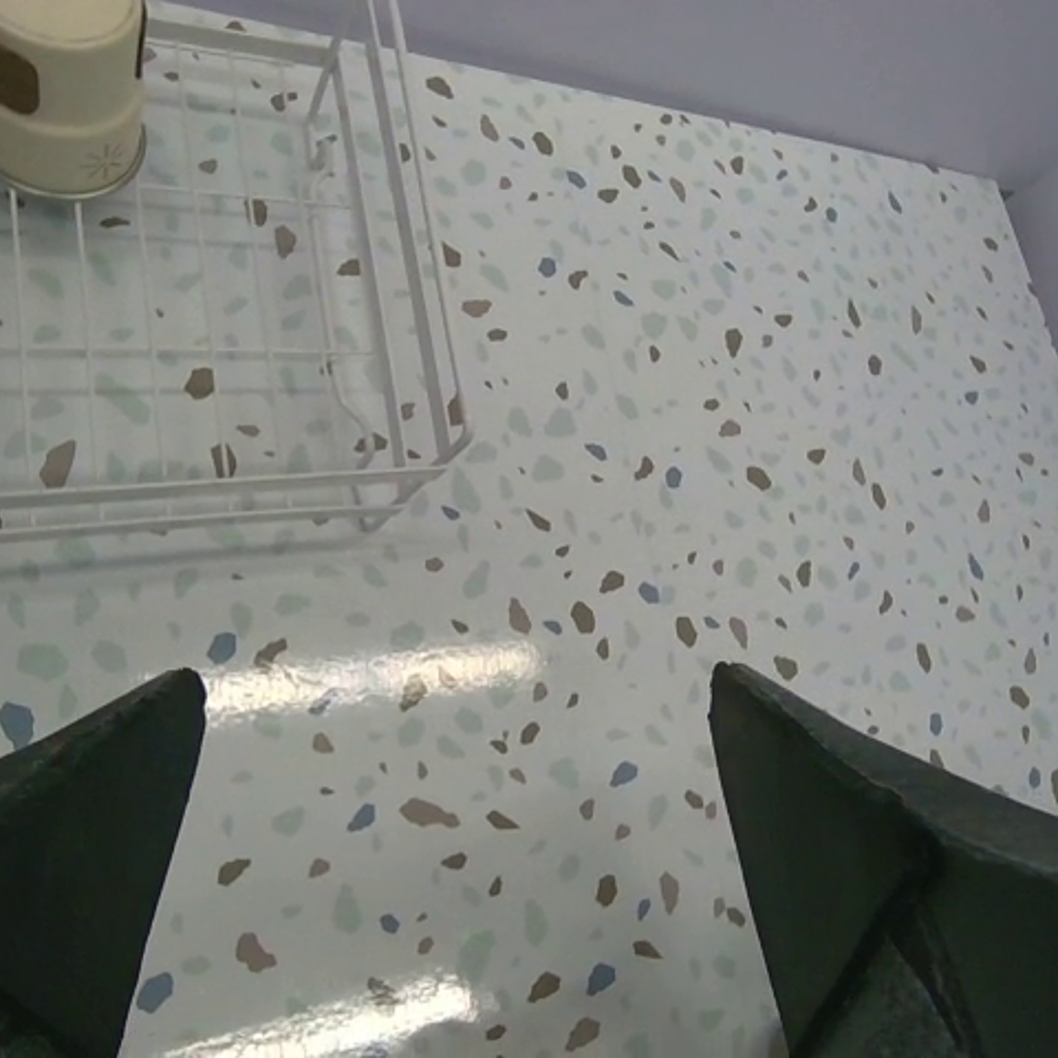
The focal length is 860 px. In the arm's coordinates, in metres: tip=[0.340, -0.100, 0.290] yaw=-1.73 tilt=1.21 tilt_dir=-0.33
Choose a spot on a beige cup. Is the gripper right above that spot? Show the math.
Beige cup: at (47, 67)
Where the gripper would land: (233, 776)
Gap right in the image ≈ -0.108 m
Gap up in the image ≈ 0.242 m
Image right, in the arm's axes = (cos(yaw), sin(yaw)) = (cos(-1.73), sin(-1.73)) = (-0.159, -0.987)
Image up, in the arm's axes = (-sin(yaw), cos(yaw)) = (0.987, -0.159)
Move = gap right · image right + gap up · image up = -0.108 · (-0.159, -0.987) + 0.242 · (0.987, -0.159) = (0.256, 0.068) m
New position = tip + move = (0.340, -0.100) + (0.256, 0.068) = (0.596, -0.032) m
Length of the move = √(0.256² + 0.068²) = 0.265 m
Lined up (within 0.02 m)? 0.265 ≥ 0.02, so no
